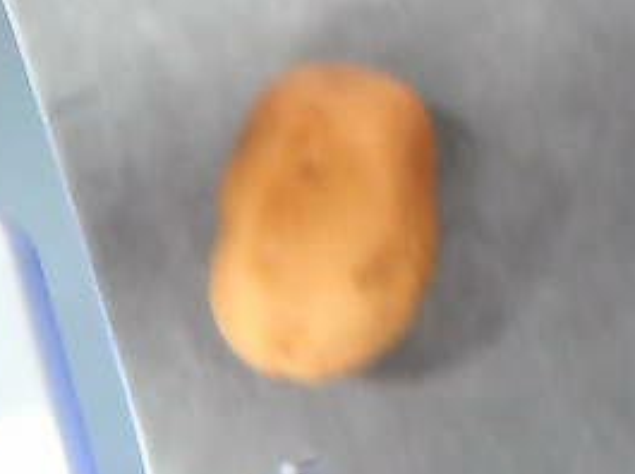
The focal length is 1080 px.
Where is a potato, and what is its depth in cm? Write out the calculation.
Position in the image: (327, 228)
Endpoints: (309, 382), (347, 66)
Apparent size = sqrt((347 - 309)^2 + (382 - 66)^2) = 318 px
Physical size: about 8.9 cm
Distance from the camera = focal length * physical size / apparent size = 1080 * 8.9 / 318 = 30.2 cm
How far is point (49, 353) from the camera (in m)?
0.36
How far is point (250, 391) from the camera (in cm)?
33.9
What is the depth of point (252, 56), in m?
0.36
